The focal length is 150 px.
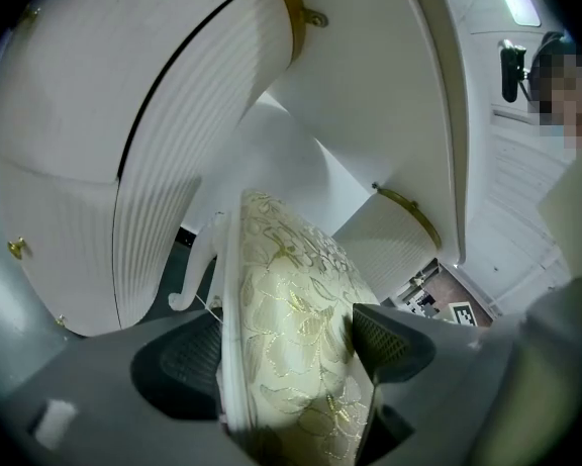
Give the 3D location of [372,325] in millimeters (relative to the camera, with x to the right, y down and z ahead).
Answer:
(43, 49, 68)

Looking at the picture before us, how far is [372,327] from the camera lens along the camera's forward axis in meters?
0.068

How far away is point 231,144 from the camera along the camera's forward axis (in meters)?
0.438

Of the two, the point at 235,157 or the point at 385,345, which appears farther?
the point at 235,157

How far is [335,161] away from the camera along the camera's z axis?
1.682 ft

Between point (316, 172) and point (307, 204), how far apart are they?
0.125m

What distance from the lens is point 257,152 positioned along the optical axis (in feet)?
1.518

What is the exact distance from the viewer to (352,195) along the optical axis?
1.893ft

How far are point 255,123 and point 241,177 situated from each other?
0.595 ft

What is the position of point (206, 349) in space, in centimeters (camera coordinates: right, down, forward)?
(-4.2, 5.8, 5.9)

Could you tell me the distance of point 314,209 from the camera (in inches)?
23.19

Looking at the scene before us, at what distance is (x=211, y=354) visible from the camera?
0.062m

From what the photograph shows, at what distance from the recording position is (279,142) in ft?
1.503

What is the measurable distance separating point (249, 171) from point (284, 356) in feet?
1.732

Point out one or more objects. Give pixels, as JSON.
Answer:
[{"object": "cushion", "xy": [289, 293]}]

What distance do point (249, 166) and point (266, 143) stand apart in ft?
0.314
